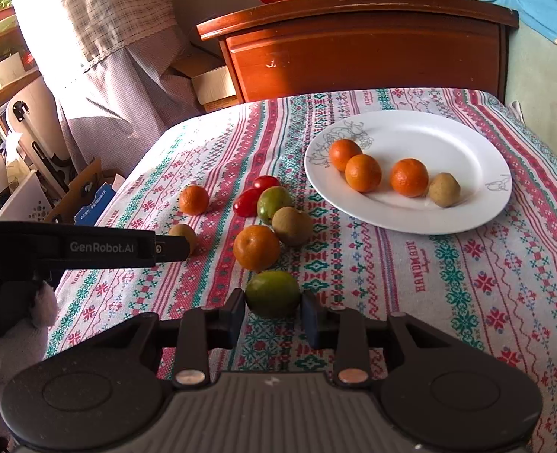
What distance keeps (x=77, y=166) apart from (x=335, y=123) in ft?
2.116

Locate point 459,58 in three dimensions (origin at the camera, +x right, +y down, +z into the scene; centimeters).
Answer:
(26.9, -24.9, 28.8)

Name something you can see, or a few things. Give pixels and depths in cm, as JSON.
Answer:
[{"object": "green fruit", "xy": [272, 294], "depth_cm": 13.3}, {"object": "small brown fruit", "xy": [445, 189], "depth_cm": 17.8}, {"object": "white plate", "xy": [405, 214], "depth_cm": 18.9}]

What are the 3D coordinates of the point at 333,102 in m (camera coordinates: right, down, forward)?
(0.080, -0.177, 0.365)

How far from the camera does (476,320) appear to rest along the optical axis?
0.128m

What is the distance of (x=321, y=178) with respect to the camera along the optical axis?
0.234 metres

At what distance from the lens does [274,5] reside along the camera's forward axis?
28.8cm

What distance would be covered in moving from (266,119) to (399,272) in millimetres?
291

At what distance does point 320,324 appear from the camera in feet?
0.311

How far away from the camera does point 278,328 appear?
0.527ft

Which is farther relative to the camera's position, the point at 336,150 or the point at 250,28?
the point at 250,28

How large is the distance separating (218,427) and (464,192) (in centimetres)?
24.0

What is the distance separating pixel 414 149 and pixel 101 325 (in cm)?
33.6

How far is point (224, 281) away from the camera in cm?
19.7

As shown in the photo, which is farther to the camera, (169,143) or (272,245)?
(169,143)

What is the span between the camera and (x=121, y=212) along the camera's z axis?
297 mm

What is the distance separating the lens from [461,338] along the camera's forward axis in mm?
124

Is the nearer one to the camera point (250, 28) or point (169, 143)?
point (250, 28)
